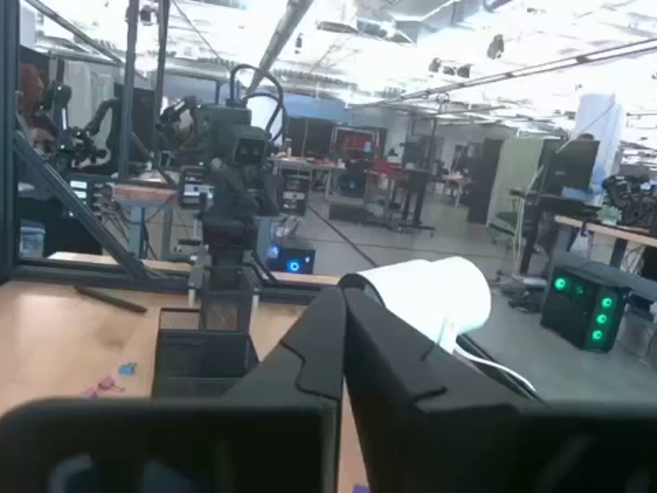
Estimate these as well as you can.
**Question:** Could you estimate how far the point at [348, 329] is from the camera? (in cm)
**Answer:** around 8.5 centimeters

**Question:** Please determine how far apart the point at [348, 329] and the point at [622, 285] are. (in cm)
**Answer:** around 366.3 centimeters

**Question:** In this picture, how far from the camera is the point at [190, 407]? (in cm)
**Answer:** around 3.4 centimeters

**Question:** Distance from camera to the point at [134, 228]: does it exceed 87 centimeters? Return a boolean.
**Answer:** true

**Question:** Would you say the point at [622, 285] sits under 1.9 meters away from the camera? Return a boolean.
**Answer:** false

